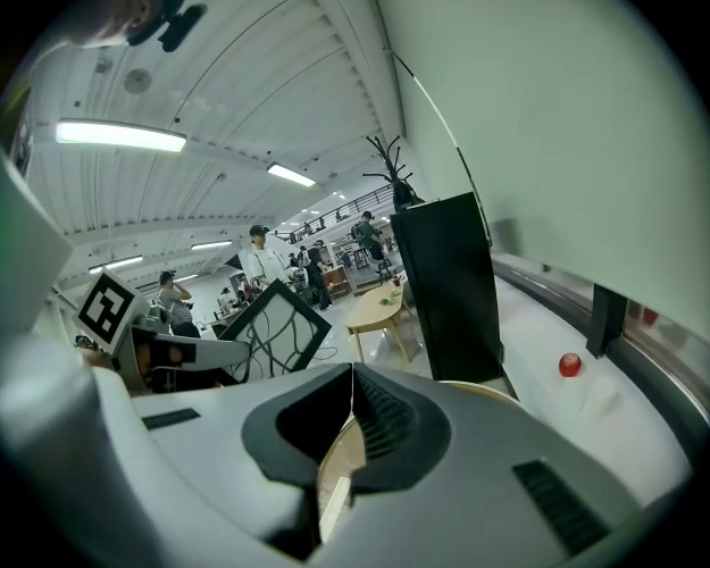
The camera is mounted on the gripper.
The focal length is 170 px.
The surface at <273, 189> closer than the surface at <312, 189>?
Answer:
Yes
Find the depth of the surface at <449, 267>.
Answer:
Approx. 71.5 centimeters
Where along the depth axis is the surface at <323, 173>, counting from the camera?
Answer:
Approx. 330.5 centimeters
quick q: the surface at <468, 242> under 88 centimeters from the cam?
Answer:
Yes
Give the 3D distance separating the surface at <427, 342> and the surface at <449, 267>.
Answer:
Approx. 40.2 centimeters
How far apart, point to point, are the surface at <273, 189> and the surface at <312, 189>?
Answer:
Approx. 105.2 centimeters
How far into the scene is the surface at <427, 342>, counting from the camera?
Answer:
Approx. 83.9 centimeters
